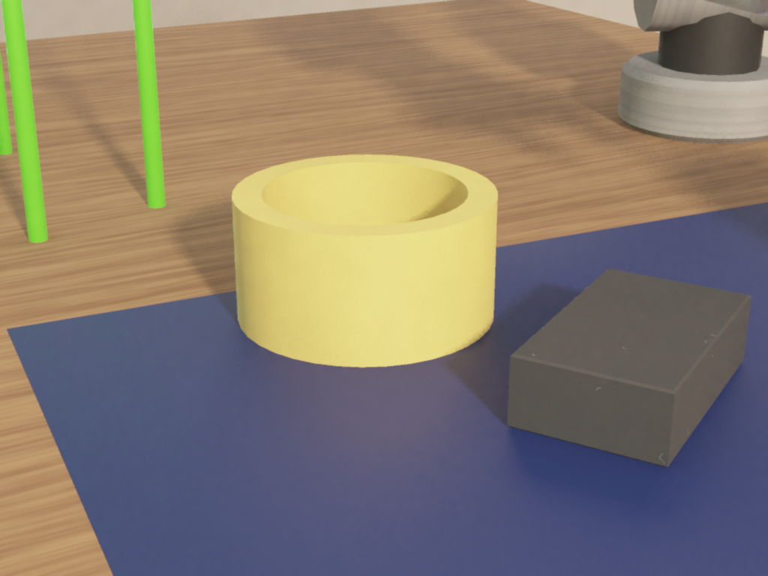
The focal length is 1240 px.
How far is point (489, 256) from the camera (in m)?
0.446
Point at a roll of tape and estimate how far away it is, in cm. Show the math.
Pixel: (364, 268)
Endpoints: (235, 260), (495, 260)
Apparent size = 495 - 235 = 260 px
Real size ~ 9.4 cm
Distance from the camera = focal length * real size / apparent size = 1240 * 9.4 / 260 = 44.8 cm
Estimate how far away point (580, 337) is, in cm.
39.0
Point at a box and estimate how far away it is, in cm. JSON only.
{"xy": [629, 365], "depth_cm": 37.2}
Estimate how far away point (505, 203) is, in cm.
59.7
